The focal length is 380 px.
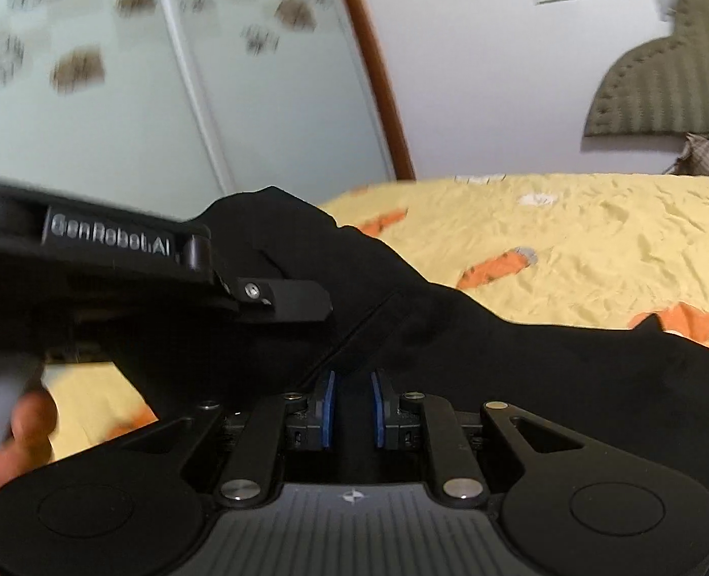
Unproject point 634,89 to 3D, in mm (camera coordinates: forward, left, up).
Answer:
(842, -914, 650)

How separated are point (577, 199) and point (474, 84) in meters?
0.991

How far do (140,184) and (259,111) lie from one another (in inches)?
18.69

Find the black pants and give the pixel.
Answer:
[509, 355]

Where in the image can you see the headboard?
(671,92)

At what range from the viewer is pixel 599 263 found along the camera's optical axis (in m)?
0.315

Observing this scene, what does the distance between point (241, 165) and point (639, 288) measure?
1028 millimetres

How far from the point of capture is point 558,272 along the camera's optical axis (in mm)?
323

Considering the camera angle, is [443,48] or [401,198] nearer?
[401,198]

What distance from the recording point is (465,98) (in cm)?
127.3

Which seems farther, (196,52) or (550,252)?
(196,52)

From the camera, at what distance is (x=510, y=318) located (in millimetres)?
287

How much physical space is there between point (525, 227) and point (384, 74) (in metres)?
1.269

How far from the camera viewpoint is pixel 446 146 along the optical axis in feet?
4.703

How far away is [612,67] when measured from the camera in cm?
85.5

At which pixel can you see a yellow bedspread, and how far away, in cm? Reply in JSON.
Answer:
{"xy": [586, 233], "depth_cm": 37.8}

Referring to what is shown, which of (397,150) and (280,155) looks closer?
(280,155)

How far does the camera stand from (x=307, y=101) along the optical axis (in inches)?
47.70

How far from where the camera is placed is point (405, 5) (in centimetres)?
118.5

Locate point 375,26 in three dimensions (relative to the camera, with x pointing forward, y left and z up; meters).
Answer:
(1.305, -0.089, 1.101)
